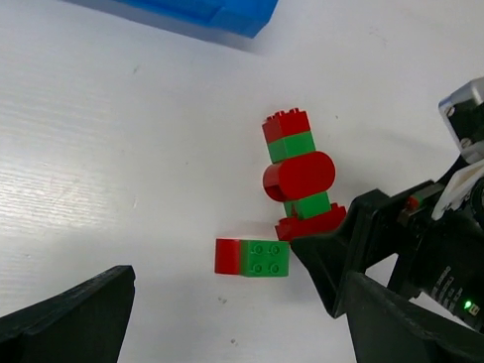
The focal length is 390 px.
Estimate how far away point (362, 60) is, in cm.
42.5
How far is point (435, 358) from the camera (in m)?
0.076
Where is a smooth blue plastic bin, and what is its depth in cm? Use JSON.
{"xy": [238, 12], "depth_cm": 30.6}
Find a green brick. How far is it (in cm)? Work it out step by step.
Pixel: (265, 257)
Endpoints: (241, 258), (288, 258)
Apparent size = 288 - 241 = 47 px
Actual size ≈ 4.2 cm
Distance from the camera = focal length * actual size / apparent size = 390 * 4.2 / 47 = 34.9 cm
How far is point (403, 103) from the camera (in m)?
0.450
